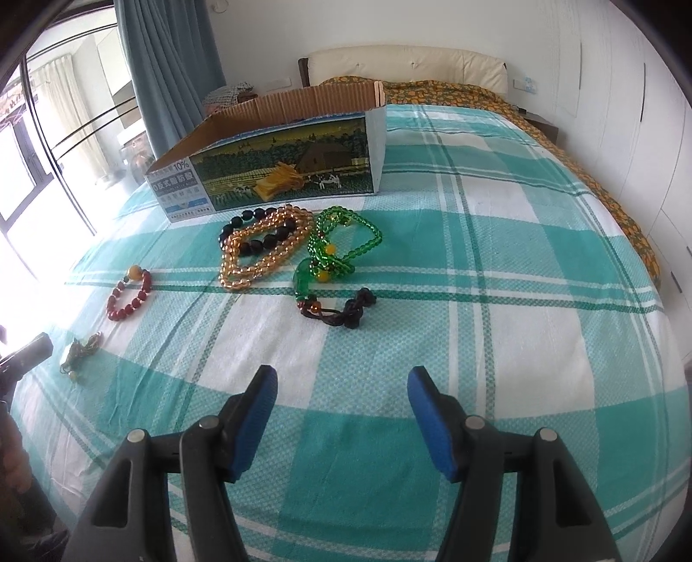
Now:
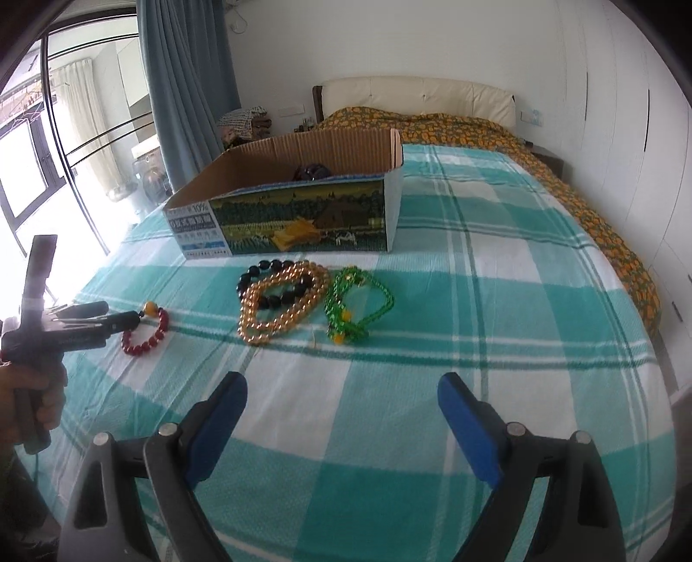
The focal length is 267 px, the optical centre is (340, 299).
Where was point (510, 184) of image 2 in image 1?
[501, 137]
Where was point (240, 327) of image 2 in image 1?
[221, 275]
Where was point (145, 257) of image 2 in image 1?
[130, 229]
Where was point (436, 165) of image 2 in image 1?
[424, 120]
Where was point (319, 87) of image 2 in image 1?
[305, 60]
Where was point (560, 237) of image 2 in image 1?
[555, 184]
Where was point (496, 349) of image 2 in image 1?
[496, 284]
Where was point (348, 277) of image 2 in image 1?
[333, 217]
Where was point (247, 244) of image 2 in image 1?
[229, 197]
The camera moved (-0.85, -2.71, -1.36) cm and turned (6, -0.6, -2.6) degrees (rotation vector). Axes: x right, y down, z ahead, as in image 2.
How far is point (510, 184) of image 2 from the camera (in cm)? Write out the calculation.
In image 1: (501, 137)
Lens distortion: too large to triangulate
Estimated depth ≈ 37.4 cm
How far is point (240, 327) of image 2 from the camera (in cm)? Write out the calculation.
In image 1: (221, 275)
Lens distortion: too large to triangulate
Estimated depth ≈ 22.0 cm
